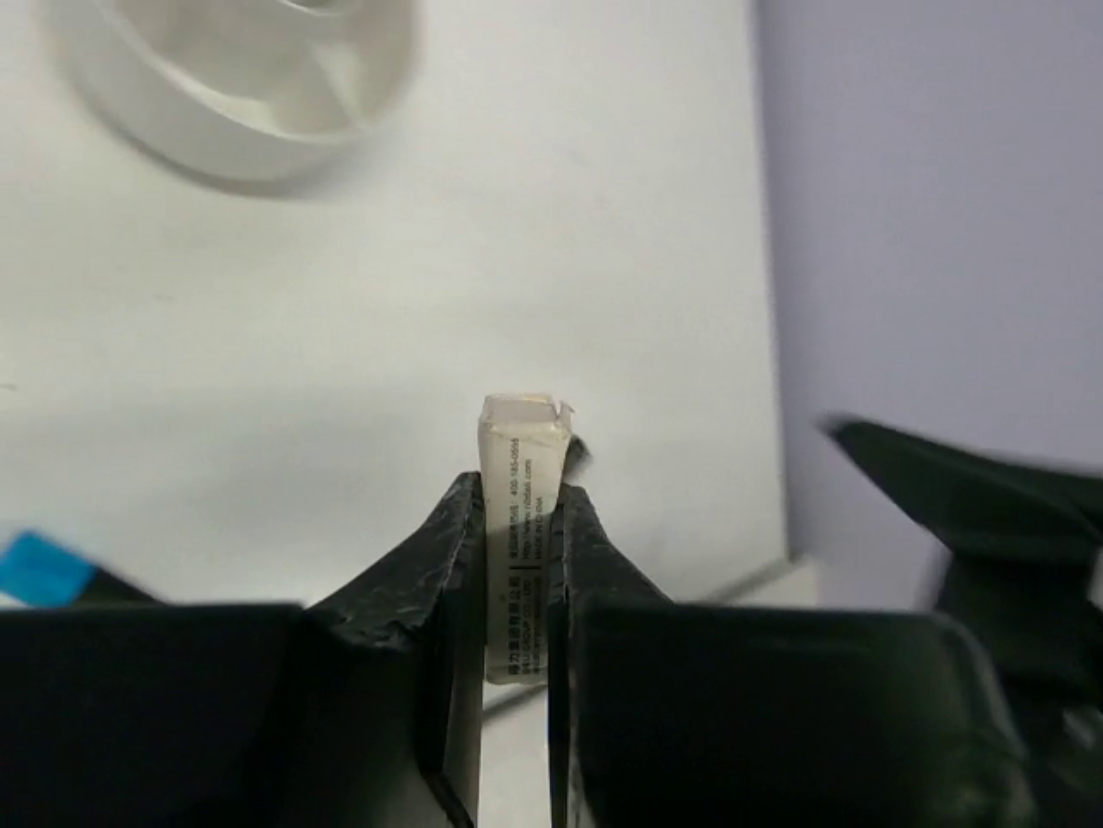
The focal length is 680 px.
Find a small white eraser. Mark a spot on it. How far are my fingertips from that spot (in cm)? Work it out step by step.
Where the fingertips would meet: pixel (524, 496), depth ≈ 14.9 cm
Small white eraser: pixel (523, 426), depth ≈ 12.8 cm
Forward = object depth − fingertip depth = 12.8 − 14.9 = -2.1 cm
Right of the fingertips ≈ 0.1 cm
Down from the fingertips ≈ -1.5 cm
Distance = √(forward² + right² + down²) = √((-2.1)² + 0.1² + (-1.5)²) = 2.6 cm
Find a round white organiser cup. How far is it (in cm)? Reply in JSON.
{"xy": [243, 90], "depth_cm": 32.1}
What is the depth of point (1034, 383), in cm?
61.5
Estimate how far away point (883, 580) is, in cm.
73.6
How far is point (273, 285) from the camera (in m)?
0.38
